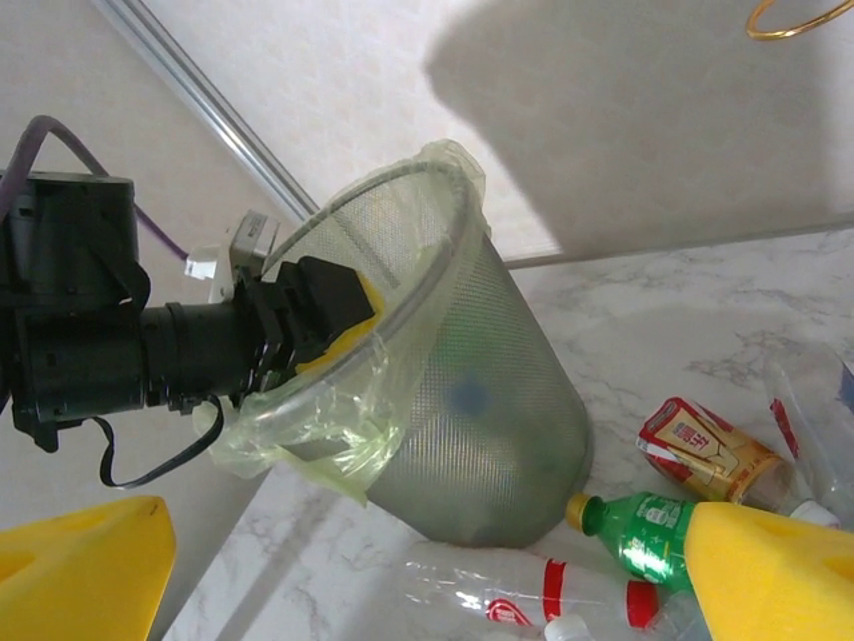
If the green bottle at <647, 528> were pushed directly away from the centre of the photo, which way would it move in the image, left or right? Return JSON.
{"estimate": "right"}
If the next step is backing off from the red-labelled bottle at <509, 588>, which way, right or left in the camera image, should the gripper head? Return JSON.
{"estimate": "left"}
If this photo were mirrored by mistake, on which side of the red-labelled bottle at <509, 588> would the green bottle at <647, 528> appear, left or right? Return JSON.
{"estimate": "left"}
